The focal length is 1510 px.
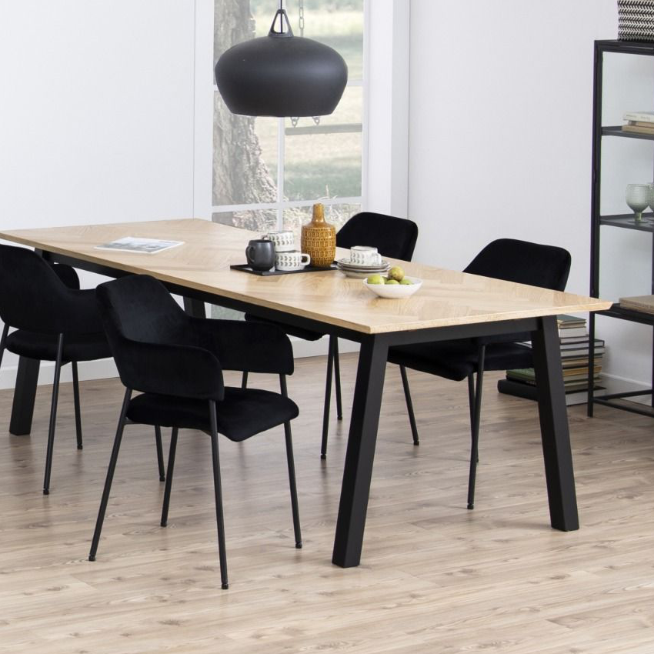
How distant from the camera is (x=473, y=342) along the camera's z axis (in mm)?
5454

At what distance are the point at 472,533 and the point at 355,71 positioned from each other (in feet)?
11.8

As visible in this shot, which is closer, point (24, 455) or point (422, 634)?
point (422, 634)

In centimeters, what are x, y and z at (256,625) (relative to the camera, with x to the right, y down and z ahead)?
(-19, 82, 414)

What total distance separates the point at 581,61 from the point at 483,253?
1.49 m

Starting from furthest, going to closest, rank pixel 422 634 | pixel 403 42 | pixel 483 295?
pixel 403 42
pixel 483 295
pixel 422 634

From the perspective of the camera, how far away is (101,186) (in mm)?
7066

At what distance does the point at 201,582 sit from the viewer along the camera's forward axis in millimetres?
4460

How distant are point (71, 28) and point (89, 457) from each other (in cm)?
217

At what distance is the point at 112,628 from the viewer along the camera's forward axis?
13.4 ft

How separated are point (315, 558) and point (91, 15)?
3259 mm

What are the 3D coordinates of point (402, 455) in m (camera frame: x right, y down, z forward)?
(0.29, 0.50, 5.92)

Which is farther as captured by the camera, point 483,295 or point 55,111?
point 55,111

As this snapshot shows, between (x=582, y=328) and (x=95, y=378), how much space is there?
2.31m

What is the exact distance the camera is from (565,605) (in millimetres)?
4340

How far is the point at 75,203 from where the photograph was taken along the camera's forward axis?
23.0 feet

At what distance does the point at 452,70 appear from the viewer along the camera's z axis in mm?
7636

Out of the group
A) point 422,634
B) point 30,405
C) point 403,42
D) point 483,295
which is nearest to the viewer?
point 422,634

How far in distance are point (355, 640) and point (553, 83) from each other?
374 cm

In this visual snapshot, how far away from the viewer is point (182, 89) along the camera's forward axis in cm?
718

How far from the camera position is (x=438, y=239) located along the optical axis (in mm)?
7871

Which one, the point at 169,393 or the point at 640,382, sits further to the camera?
the point at 640,382

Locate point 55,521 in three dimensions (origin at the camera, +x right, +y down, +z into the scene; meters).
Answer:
(-0.90, 0.65, 5.01)
